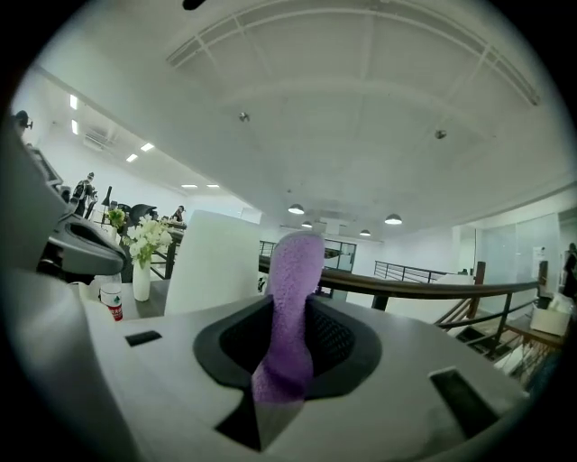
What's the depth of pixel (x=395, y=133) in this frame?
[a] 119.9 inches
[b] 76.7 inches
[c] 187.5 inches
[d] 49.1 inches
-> b
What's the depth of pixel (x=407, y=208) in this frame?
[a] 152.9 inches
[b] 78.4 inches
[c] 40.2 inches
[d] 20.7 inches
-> a
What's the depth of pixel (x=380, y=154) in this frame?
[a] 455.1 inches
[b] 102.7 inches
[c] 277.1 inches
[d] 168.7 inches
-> b
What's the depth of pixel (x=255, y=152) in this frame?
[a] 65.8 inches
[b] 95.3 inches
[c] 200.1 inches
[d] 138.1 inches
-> d
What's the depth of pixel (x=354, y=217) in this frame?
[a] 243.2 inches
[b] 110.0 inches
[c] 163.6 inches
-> a
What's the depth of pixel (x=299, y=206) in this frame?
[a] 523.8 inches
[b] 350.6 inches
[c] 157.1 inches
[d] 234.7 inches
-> c
